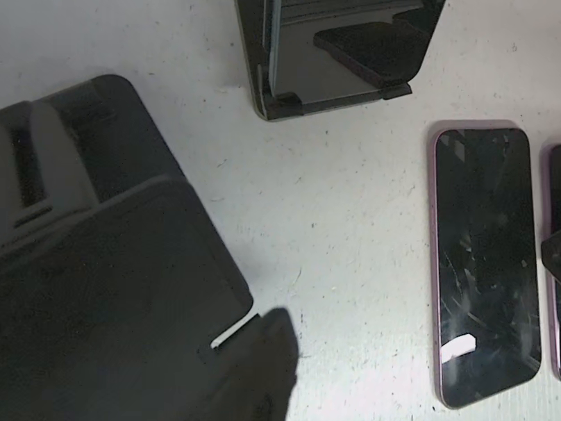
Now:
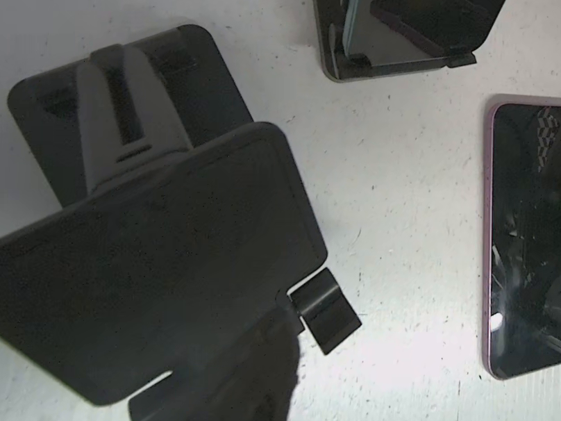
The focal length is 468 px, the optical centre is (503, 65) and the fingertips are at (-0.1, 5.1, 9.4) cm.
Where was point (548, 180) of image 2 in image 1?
[496, 202]
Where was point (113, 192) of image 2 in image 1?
[3, 260]
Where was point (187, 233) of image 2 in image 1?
[88, 296]
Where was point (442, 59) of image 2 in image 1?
[377, 91]
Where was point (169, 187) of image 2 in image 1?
[65, 250]
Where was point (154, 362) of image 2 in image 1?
out of view
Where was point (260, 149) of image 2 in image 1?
[165, 203]
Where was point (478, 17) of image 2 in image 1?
[412, 47]
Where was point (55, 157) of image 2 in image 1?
out of view
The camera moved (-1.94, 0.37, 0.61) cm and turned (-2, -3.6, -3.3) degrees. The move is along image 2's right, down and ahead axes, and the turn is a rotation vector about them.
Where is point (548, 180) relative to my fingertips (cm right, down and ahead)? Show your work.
In image 1: (496, 202)
Lens distortion: small
Corrected for the turn = (496, 202) rotated by (2, 3.6, 3.3) degrees = (518, 185)
Parallax in x = 518 - 548 = -30 px
Pixels from centre = 518 - 503 = 15 px
Depth = (focal length × move right - pixels from centre × move ahead) / parallax = (468 × (-1.94) - 15 × 0.61) / (-30) = (-907.92 - 9.15) / (-30) = -917.07 / (-30) = 30.6 cm
Right of the camera ≈ 2.9 cm
Down from the camera ≈ 7.0 cm
Offset = (right, down, depth) - fingertips = (2.9, 7.0, 30.6) - (-0.1, 5.1, 9.4) = (3.0, 1.9, 21.2) cm
Would the fingertips close on that exact spot? no
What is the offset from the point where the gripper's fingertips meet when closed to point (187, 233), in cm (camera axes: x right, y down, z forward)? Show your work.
In image 1: (88, 296)
Lens distortion: small
Corrected for the turn = (88, 296) rotated by (2, 3.6, 3.3) degrees = (132, 243)
Parallax in x = 132 - 187 = -55 px
Pixels from centre = 132 - 503 = -371 px
Depth = (focal length × move right - pixels from centre × move ahead) / parallax = (468 × (-1.94) - (-371) × 0.61) / (-55) = (-907.92 - (-226.31)) / (-55) = -681.61 / (-55) = 12.4 cm
Right of the camera ≈ -8.5 cm
Down from the camera ≈ 4.2 cm
Offset = (right, down, depth) - fingertips = (-8.5, 4.2, 12.4) - (-0.1, 5.1, 9.4) = (-8.4, -0.9, 3.0) cm
Would the fingertips close on that exact spot? no
